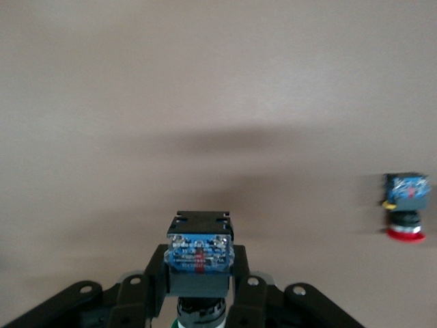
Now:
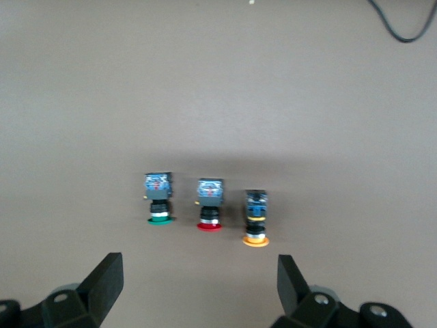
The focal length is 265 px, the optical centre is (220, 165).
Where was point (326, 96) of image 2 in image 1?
out of view
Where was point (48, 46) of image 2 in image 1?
[173, 24]
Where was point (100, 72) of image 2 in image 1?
[243, 50]
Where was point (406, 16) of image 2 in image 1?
out of view
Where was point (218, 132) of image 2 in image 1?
[409, 113]
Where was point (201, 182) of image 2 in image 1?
[398, 181]
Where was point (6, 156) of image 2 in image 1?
[130, 168]
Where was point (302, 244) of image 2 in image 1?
out of view
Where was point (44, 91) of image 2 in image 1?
[170, 84]
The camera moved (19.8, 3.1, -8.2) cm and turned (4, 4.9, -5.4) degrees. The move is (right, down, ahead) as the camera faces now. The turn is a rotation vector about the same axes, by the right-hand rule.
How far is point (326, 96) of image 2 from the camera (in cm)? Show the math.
Match in image 1: out of view, so can't triangulate
Depth by eye ≈ 38.9 cm
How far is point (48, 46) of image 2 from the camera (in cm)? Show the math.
Match in image 1: (173, 24)
Lens distortion: small
With the camera's turn undone = (173, 24) rotated by (-4, -4.9, 5.4) degrees = (164, 40)
Disparity in x = 164 - 48 = 116 px
Pixels from centre = 164 - 220 = -56 px
Depth = (focal length * move right - pixels from centre * move ahead) / disparity = (265 * 19.8 - (-56) * (-8.2)) / 116 = (5247 - 459.2) / 116 = 4787.8 / 116 = 41.3 cm
